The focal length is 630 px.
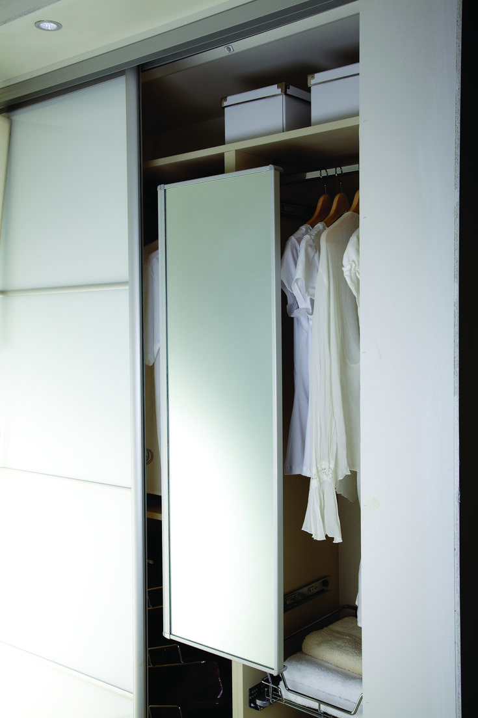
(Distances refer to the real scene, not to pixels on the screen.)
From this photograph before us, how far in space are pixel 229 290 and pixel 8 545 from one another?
50.3 inches

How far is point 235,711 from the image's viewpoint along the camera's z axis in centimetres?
190

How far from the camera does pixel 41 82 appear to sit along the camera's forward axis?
2.11m

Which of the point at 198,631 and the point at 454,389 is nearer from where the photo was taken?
the point at 454,389

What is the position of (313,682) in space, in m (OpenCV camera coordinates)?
(0.21, 0.91, 1.77)

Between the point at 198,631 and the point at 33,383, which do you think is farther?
the point at 33,383

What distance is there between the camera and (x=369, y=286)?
1.32 metres

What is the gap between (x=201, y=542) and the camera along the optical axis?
186 cm

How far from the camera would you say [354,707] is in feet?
5.52

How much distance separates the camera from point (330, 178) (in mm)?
2217

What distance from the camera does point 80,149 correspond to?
6.79ft

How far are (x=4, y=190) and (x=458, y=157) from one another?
169 cm

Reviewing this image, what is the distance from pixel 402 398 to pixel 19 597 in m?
1.65

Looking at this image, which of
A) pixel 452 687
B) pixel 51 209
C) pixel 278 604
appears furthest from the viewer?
pixel 51 209

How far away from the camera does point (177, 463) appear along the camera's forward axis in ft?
6.27

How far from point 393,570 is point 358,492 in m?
0.52

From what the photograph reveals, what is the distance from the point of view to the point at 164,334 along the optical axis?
1936 millimetres

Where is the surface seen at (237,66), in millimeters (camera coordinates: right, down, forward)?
(-4, -901, 1941)

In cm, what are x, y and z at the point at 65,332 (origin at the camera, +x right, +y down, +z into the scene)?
(-58, -9, 212)

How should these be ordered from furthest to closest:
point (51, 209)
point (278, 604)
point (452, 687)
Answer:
point (51, 209), point (278, 604), point (452, 687)

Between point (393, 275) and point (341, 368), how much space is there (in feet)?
1.47

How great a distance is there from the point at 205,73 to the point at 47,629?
6.29 feet

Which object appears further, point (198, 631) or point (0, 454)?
point (0, 454)
